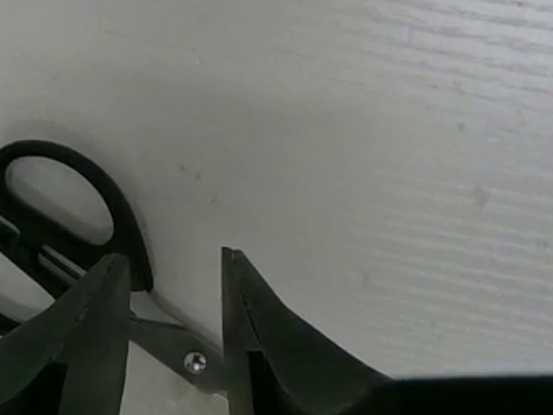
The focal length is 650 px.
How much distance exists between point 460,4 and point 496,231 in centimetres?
6.2

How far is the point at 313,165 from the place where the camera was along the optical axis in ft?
0.620

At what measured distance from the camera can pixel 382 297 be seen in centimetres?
19.3

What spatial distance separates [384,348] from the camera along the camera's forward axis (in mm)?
196

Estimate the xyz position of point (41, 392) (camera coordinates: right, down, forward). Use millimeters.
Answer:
(-27, 21, 72)

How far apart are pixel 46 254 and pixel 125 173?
36mm

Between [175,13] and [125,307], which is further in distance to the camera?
[175,13]

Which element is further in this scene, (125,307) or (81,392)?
(125,307)

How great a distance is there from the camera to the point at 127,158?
194 millimetres

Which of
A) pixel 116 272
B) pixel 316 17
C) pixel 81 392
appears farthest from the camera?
pixel 316 17

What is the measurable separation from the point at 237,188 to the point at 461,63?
0.071 metres

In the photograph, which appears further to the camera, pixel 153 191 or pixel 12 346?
pixel 153 191

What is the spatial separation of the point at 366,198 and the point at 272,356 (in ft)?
0.353

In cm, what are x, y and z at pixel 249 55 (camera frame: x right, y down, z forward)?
(-0.8, -4.4, 18.5)

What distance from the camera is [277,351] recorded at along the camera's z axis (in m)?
0.088

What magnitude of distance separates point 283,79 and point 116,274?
85 mm

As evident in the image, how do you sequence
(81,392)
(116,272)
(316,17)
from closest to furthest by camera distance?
1. (81,392)
2. (116,272)
3. (316,17)

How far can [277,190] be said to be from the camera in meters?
0.191

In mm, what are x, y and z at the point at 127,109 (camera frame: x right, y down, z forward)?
(-45, -29, 192)

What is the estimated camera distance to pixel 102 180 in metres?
0.190

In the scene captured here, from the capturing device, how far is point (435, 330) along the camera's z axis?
19.3 cm

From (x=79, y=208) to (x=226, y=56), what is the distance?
0.065 meters

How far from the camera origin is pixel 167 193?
0.638 ft
